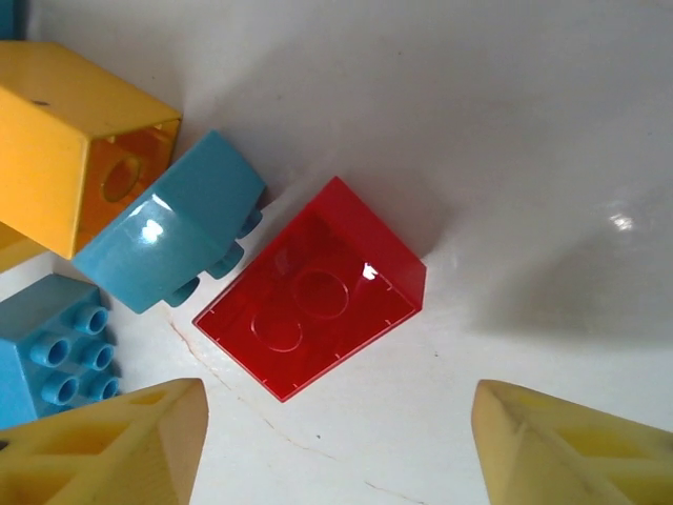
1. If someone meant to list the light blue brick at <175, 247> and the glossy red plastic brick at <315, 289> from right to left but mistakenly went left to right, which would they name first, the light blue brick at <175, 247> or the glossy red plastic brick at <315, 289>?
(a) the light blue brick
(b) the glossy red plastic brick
a
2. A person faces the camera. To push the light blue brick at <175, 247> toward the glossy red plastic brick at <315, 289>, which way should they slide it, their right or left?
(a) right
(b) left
b
